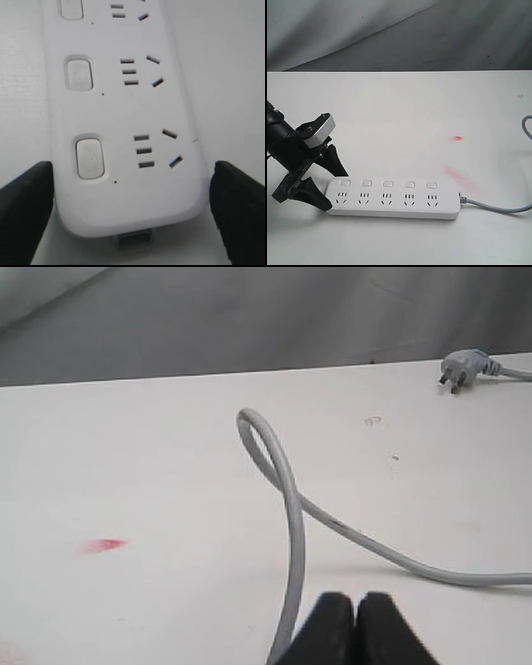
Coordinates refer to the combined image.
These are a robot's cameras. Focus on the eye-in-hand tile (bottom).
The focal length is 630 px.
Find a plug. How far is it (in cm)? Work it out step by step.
Pixel: (463, 370)
Edge pixels: (438, 379), (491, 356)
Size in pixels = sqrt((491 - 438)**2 + (379 - 356)**2) = 58 px
Physical size ~ 5.7 cm
Distance from the camera = focal length * physical size / size in pixels = 630 * 5.7 / 58 = 61.9 cm
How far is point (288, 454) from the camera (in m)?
0.535
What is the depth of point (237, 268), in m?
0.904
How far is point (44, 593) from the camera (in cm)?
40.5
